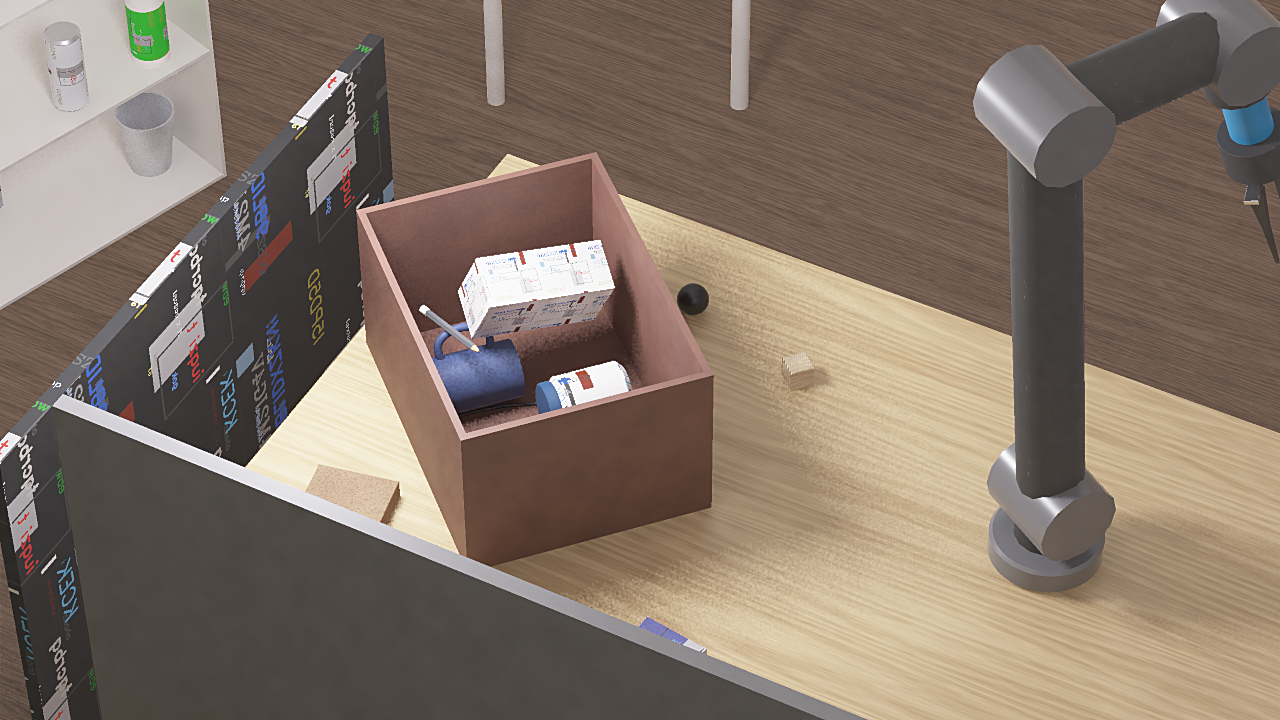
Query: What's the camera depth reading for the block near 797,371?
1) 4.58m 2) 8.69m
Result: 1
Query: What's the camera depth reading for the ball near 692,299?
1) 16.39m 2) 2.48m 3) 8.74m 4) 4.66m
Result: 4
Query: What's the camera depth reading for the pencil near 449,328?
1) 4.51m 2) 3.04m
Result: 1
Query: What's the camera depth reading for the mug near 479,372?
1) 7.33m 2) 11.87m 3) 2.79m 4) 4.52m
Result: 4
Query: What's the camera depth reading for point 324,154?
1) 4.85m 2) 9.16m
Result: 1
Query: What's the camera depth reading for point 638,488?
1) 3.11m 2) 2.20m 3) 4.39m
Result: 3
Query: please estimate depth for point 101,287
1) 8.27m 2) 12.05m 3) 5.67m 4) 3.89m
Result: 3
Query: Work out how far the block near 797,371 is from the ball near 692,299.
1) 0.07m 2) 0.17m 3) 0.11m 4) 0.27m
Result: 2
